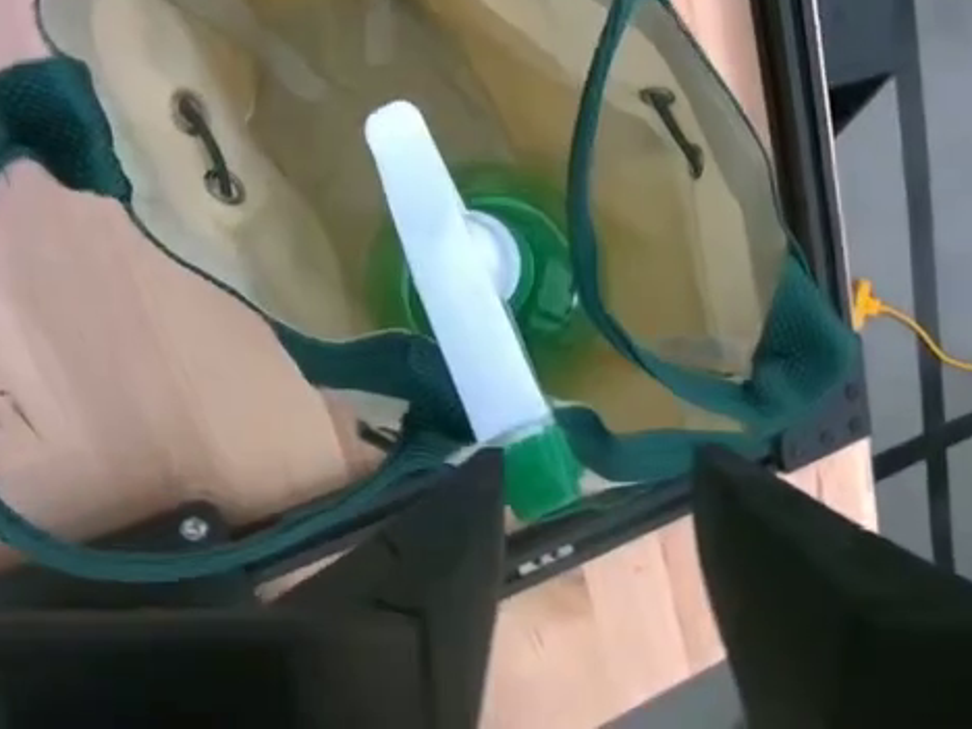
**Question:** Would turning the camera right swing it toward or away from the bag at (713, 356)?
**Answer:** toward

**Question:** Does moving the bag at (713, 356) to the image centre require increasing its x-coordinate?
**Answer:** no

